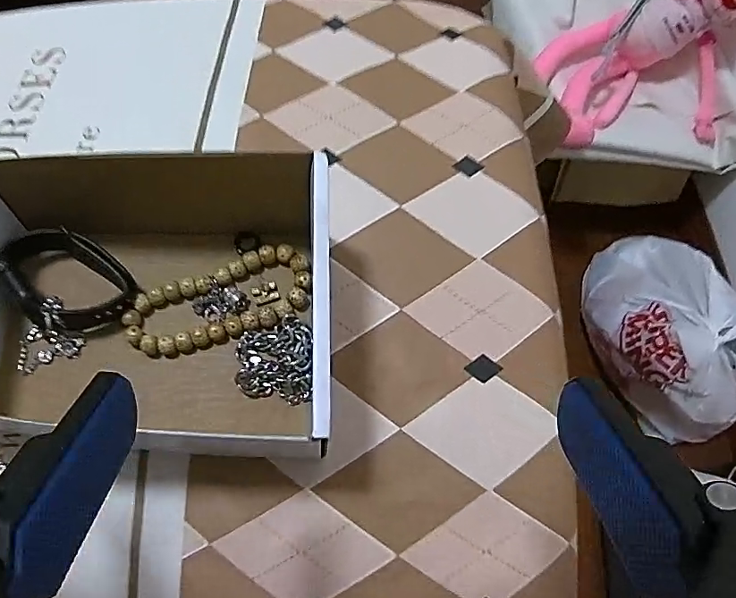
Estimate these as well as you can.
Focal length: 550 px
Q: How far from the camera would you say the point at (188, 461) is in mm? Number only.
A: 240
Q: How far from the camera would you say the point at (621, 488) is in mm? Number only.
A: 85
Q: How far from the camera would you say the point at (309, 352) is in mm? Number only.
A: 259
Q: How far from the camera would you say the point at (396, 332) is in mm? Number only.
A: 273
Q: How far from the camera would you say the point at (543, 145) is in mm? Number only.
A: 459
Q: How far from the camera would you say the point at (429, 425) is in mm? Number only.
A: 256
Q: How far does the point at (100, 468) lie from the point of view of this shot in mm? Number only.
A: 91
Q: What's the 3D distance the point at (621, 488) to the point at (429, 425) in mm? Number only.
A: 174
